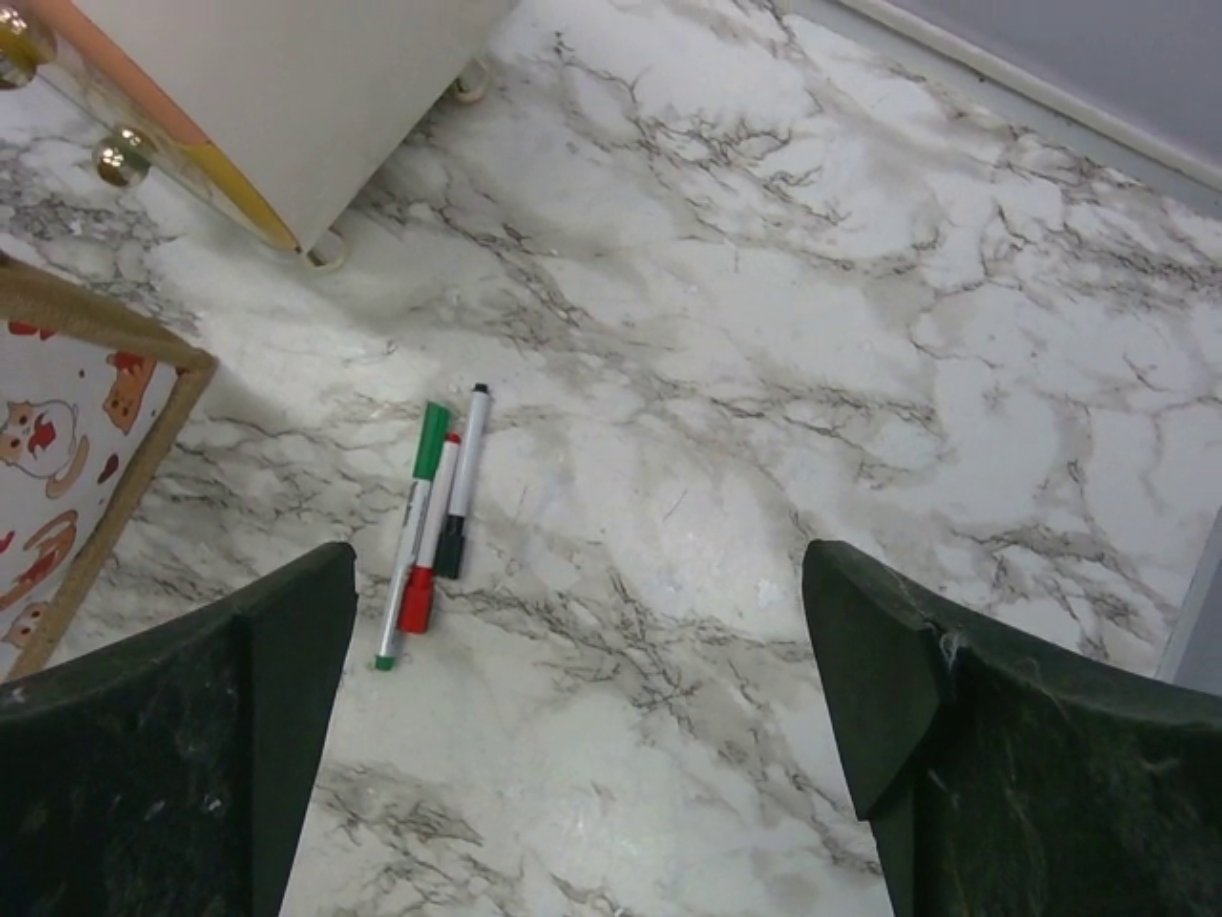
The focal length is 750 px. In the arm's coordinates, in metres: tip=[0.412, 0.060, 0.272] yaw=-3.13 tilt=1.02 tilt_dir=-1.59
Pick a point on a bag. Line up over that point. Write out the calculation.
Bag: pixel (115, 316)
Spot straight below the gripper: (575, 565)
Gap right in the picture ≈ -0.206 m
Gap up in the picture ≈ 0.111 m
Picture right, in the arm's axes = (cos(yaw), sin(yaw)) = (cos(-3.13), sin(-3.13)) = (-1.000, -0.012)
Picture up, in the arm's axes = (-sin(yaw), cos(yaw)) = (0.012, -1.000)
Move = gap right * picture right + gap up * picture up = -0.206 * (-1.000, -0.012) + 0.111 * (0.012, -1.000) = (0.207, -0.109) m
New position = tip + move = (0.412, 0.060) + (0.207, -0.109) = (0.619, -0.049) m
Distance to move = sqrt(0.207^2 + (-0.109)^2) = 0.234 m
Lined up already (within 0.02 m)? 0.234 >= 0.02, so no
